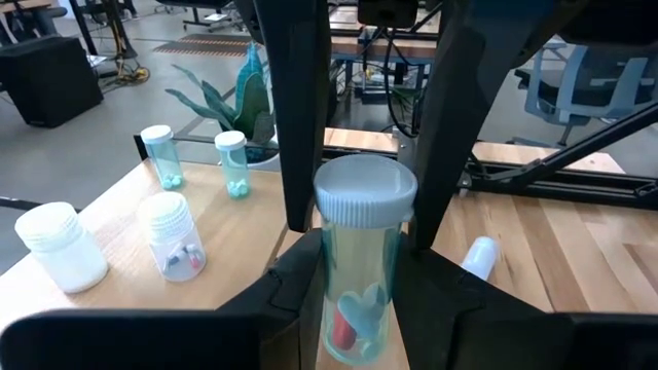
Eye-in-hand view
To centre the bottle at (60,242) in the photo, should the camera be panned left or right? left
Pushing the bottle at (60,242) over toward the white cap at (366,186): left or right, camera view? right
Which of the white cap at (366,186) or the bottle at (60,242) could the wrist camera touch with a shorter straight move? the white cap
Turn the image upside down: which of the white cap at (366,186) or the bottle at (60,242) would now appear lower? the white cap
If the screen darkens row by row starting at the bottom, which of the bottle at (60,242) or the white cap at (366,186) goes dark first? the bottle
